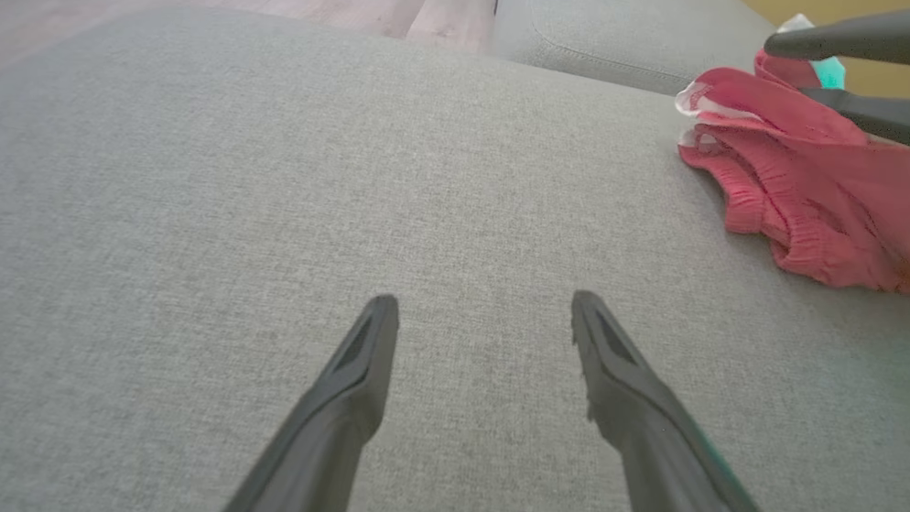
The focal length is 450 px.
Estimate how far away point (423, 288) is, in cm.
19.3
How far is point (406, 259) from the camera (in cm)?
20.2
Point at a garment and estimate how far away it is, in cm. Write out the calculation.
Location: (839, 194)
Opposite edges: (795, 272), (886, 143)
Apparent size = sqrt((886 - 795)^2 + (272 - 143)^2) = 158 px
True size: about 7.2 cm
Depth = focal length * true size / apparent size = 450 * 7.2 / 158 = 20.5 cm
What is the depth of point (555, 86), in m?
0.370
